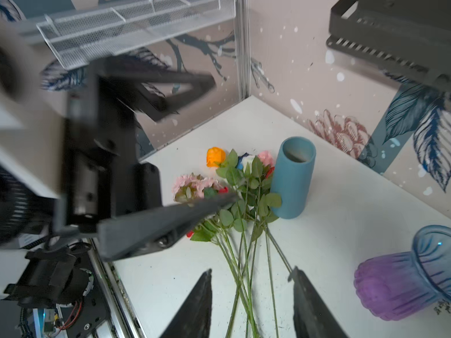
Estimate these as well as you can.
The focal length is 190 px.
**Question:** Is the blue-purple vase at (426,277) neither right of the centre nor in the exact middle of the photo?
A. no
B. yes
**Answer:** A

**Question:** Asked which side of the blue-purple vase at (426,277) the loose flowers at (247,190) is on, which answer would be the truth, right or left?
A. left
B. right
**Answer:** A

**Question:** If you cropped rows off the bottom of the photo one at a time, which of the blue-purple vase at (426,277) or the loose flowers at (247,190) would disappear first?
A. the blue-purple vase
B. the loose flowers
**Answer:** A

